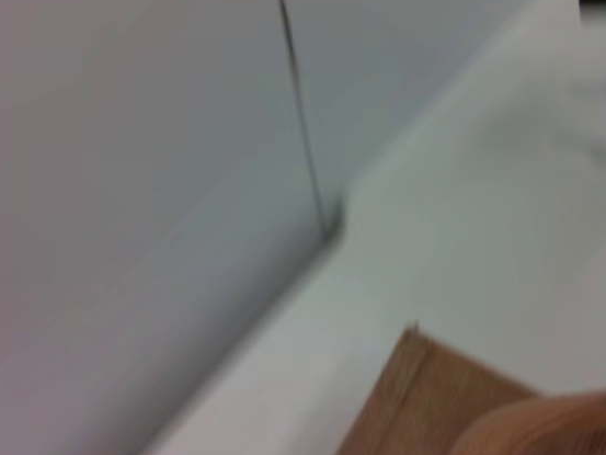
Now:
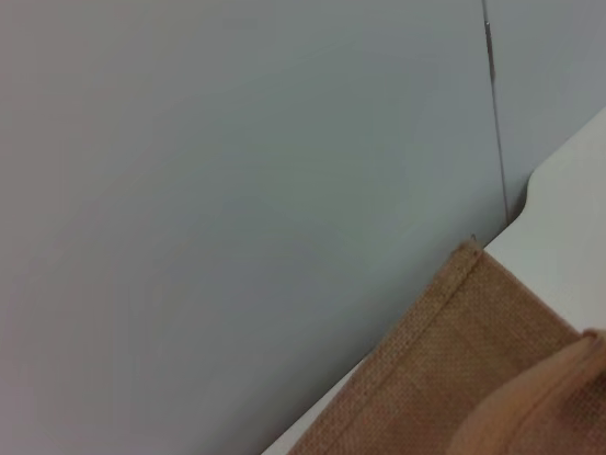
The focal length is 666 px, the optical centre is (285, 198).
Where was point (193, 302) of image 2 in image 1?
out of view
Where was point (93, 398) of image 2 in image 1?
out of view
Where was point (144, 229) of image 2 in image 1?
out of view
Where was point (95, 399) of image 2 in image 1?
out of view
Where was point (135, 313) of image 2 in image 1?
out of view
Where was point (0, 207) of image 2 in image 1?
out of view
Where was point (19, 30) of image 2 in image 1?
out of view
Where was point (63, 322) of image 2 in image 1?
out of view
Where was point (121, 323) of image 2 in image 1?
out of view
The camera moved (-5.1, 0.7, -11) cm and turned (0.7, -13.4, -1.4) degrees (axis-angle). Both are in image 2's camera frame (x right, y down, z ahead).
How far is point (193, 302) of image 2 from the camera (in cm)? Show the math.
In image 1: out of view, so can't triangulate
Depth: about 39.9 cm
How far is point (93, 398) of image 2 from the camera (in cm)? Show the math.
In image 1: out of view, so can't triangulate
Depth: about 38.1 cm
